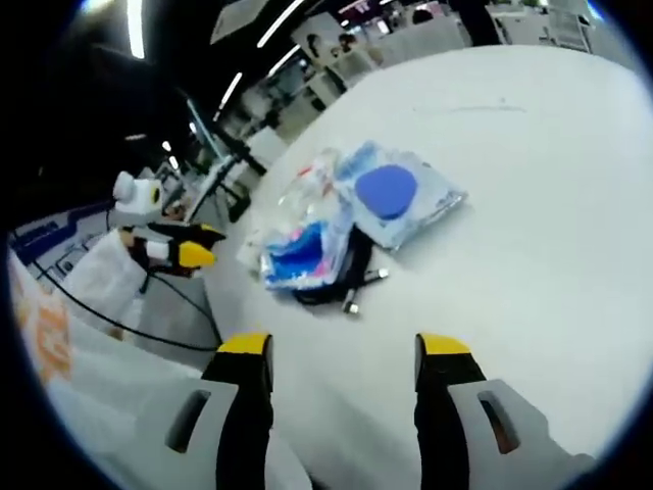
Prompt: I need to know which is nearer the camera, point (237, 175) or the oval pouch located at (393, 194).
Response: Between point (237, 175) and the oval pouch located at (393, 194), the one closer to the camera is the oval pouch located at (393, 194).

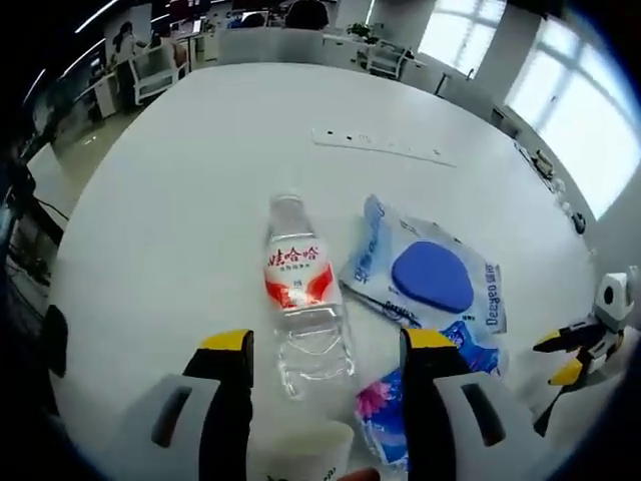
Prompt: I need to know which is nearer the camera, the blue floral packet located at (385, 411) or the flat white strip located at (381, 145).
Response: Between the blue floral packet located at (385, 411) and the flat white strip located at (381, 145), the one closer to the camera is the blue floral packet.

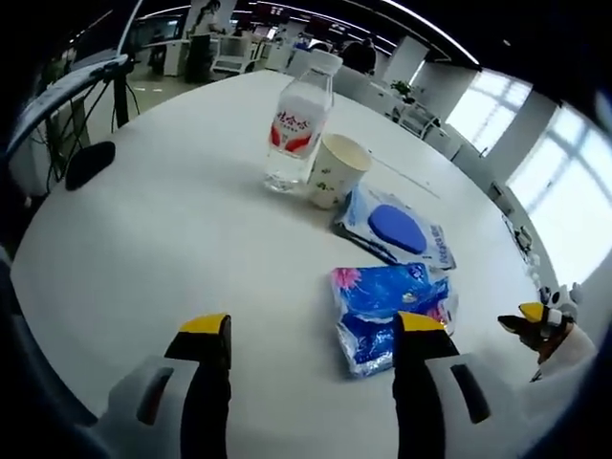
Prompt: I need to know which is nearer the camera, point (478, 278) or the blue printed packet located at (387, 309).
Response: Between point (478, 278) and the blue printed packet located at (387, 309), the one closer to the camera is the blue printed packet located at (387, 309).

